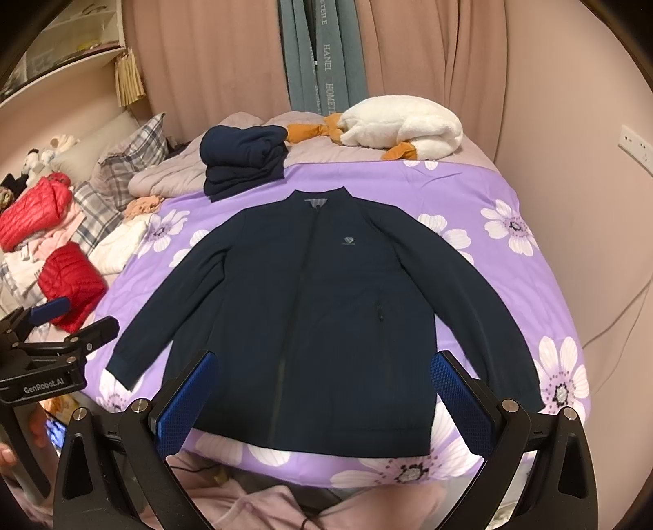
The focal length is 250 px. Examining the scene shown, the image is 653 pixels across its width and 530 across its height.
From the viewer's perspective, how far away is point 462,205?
0.65 metres

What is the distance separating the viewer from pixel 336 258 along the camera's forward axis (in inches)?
20.98

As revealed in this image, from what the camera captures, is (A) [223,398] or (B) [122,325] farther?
(B) [122,325]

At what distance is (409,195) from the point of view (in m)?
0.70

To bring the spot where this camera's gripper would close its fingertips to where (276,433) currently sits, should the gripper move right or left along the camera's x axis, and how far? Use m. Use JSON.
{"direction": "left", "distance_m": 0.073}

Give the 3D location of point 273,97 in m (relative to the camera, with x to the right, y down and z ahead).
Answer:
(-0.298, -1.028, 1.137)

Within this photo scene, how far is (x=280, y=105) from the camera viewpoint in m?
1.18

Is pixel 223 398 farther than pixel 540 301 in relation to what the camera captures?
No

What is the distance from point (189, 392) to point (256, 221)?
0.61 metres

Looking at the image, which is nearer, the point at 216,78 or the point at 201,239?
the point at 201,239

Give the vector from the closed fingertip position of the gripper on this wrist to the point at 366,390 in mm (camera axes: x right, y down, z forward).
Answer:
(59, 127, 212)

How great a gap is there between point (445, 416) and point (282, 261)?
0.44 metres

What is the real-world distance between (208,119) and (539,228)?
6.341ft

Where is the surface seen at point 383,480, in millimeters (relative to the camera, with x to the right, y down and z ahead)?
(81, 286, 265)

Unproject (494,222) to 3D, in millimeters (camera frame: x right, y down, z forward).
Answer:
(474, -159, 584)

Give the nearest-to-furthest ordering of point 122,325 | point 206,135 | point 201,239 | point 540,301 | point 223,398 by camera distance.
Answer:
point 223,398, point 540,301, point 122,325, point 201,239, point 206,135

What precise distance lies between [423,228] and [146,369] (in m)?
0.67

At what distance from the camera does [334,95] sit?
1.13 metres

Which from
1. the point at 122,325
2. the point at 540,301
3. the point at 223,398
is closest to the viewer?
the point at 223,398

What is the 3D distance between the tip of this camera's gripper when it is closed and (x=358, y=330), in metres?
0.29

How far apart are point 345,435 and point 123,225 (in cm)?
97.9

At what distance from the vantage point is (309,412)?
1.069 ft

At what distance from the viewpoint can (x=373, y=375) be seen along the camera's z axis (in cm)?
35.6

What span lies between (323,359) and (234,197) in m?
0.63

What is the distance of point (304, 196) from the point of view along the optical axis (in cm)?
71.1

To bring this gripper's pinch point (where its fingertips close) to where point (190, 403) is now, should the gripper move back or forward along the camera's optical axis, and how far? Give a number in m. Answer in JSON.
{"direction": "back", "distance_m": 0.051}

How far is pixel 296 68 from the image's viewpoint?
990 millimetres
